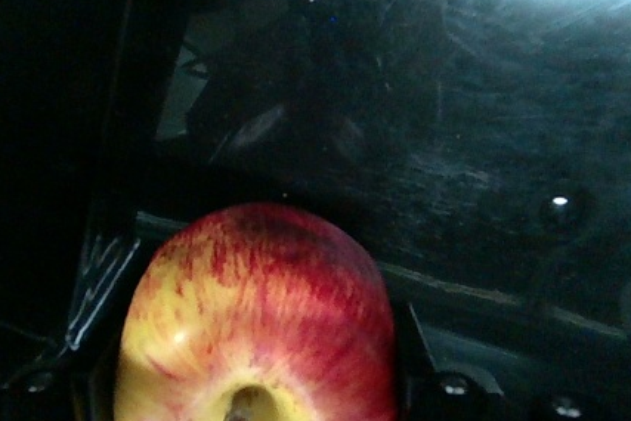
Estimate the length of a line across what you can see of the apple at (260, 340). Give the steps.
Real size ≈ 6.1 cm
Edges: (121, 340), (395, 340)
Size in pixels = 395 - 121 = 274 px
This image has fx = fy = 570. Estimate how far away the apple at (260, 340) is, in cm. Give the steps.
Distance from the camera = focal length · real size / size in pixels = 570 · 6.1 / 274 = 12.7 cm
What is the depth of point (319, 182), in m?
0.186
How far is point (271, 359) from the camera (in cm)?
11.7
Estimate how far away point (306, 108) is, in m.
0.179
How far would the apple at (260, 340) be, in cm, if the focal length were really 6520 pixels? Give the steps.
Distance from the camera = focal length · real size / size in pixels = 6520 · 6.1 / 274 = 145.2 cm
